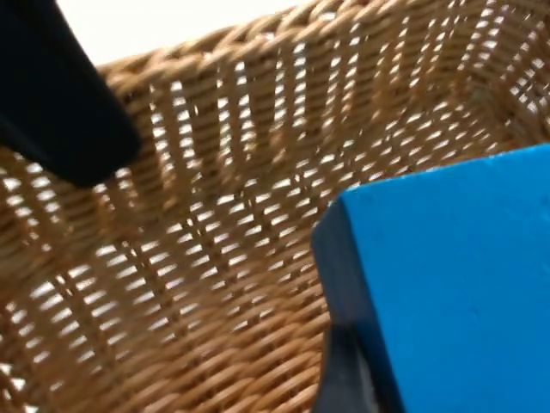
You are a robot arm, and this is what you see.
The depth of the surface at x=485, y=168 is 100mm.
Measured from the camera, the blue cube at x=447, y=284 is 94mm away.
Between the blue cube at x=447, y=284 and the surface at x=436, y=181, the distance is 19mm.
